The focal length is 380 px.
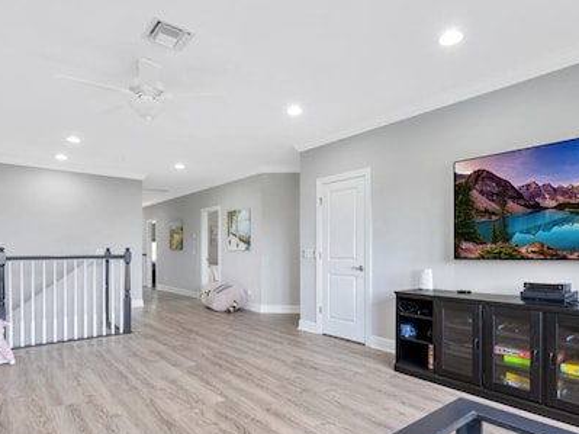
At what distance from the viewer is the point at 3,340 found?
142 inches

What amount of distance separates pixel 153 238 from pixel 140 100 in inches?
340

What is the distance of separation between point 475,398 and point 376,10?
2.83 metres

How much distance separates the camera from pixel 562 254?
8.99ft

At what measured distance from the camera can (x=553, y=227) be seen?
281 centimetres

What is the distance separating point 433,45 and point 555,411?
2.66 meters

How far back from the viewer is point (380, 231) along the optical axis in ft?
13.7

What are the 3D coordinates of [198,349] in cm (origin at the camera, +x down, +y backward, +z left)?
(152, -417, 104)

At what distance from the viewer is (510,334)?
105 inches

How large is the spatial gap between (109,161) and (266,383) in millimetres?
5071

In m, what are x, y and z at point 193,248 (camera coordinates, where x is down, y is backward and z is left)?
(0.80, -8.91, 2.27)

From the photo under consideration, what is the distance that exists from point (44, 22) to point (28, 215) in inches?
185

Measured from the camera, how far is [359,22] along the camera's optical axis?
257 cm

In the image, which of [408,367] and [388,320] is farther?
[388,320]

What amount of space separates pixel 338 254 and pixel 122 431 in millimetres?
3108

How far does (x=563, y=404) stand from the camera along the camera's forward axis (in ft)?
7.74

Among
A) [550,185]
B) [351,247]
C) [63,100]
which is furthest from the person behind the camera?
[351,247]

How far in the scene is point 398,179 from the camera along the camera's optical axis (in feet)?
13.3

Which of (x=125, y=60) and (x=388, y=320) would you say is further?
(x=388, y=320)

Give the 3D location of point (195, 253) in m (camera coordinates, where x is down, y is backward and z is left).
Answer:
(0.90, -8.84, 2.22)

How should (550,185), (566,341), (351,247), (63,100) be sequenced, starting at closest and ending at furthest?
1. (566,341)
2. (550,185)
3. (63,100)
4. (351,247)

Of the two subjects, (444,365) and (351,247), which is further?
(351,247)

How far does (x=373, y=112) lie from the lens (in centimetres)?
414
